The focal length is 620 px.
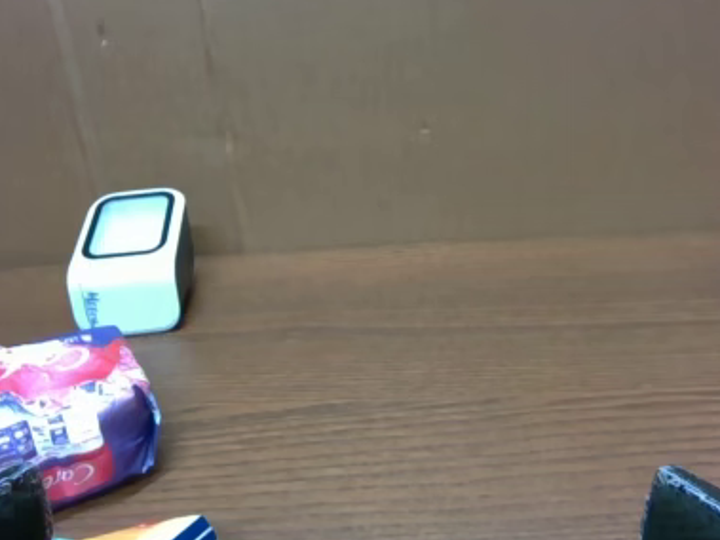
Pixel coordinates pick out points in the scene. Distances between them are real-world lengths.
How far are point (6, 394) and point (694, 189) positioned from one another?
1.971 ft

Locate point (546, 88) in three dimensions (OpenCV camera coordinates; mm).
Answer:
(170, -166, 569)

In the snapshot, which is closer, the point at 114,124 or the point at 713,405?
the point at 713,405

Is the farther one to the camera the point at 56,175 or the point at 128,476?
the point at 56,175

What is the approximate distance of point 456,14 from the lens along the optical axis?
54.6 centimetres

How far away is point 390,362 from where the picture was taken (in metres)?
0.45

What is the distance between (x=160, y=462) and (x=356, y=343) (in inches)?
6.68

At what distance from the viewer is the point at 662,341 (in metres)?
0.44

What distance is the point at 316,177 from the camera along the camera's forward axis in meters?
0.62

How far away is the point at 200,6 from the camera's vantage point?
553mm

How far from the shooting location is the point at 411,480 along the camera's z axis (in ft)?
1.12

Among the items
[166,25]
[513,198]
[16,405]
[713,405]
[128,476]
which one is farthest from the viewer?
[513,198]

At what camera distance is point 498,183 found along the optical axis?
2.000 feet

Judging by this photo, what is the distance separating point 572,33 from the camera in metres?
0.55

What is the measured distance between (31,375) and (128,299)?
166 millimetres

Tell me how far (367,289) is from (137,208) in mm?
218

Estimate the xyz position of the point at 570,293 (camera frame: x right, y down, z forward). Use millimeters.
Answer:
(175, 20, 517)

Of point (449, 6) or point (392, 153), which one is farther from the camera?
point (392, 153)

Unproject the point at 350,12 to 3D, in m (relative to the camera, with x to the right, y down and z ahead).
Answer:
(-0.009, -0.230, 0.549)

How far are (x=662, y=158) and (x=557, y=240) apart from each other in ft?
0.40

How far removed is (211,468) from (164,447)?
40 millimetres

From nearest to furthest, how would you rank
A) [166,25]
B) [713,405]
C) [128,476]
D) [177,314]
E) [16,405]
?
[16,405]
[128,476]
[713,405]
[177,314]
[166,25]

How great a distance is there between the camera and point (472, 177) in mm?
608
